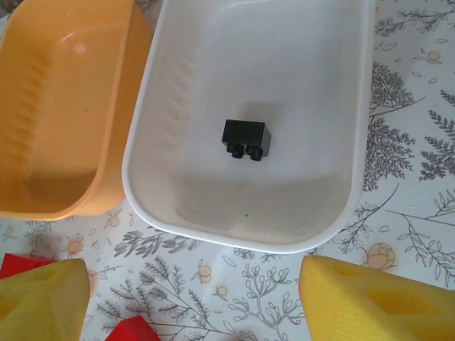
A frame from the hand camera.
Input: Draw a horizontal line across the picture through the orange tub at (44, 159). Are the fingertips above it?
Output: No.
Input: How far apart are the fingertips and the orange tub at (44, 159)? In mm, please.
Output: 314 millimeters.
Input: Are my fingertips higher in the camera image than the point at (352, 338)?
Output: Yes.
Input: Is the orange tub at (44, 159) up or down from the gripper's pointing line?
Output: Down.
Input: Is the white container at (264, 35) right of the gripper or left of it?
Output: Right.
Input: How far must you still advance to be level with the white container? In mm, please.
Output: 257 millimeters.
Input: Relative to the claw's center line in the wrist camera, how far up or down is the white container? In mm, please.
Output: Up by 37 millimeters.
